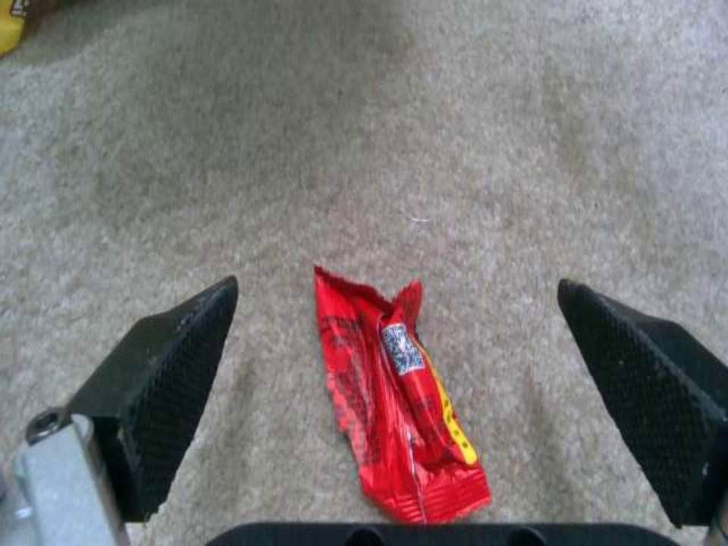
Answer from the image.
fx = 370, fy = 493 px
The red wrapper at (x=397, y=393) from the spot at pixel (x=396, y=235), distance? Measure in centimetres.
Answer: 7.0 cm
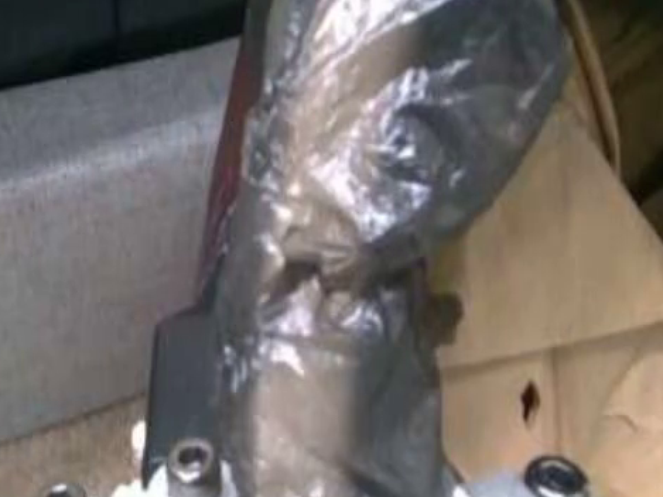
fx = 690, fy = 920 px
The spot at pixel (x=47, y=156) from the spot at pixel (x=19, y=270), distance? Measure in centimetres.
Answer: 5.1 cm
